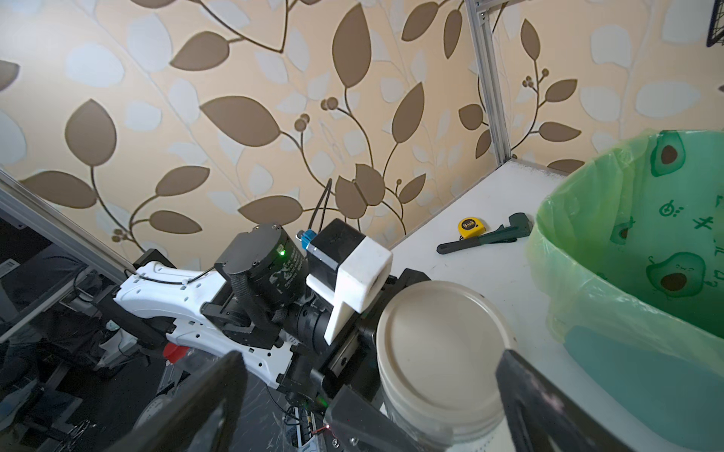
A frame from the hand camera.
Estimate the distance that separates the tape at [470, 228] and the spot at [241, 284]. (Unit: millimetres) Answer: ~577 millimetres
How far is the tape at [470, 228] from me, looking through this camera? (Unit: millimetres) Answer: ~653 millimetres
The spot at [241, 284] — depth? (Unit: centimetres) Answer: ~21.0 centimetres
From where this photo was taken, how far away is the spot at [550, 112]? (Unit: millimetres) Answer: ~634 millimetres
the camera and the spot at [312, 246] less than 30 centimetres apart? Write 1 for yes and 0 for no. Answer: 1
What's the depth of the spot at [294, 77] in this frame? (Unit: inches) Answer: ~22.7 inches
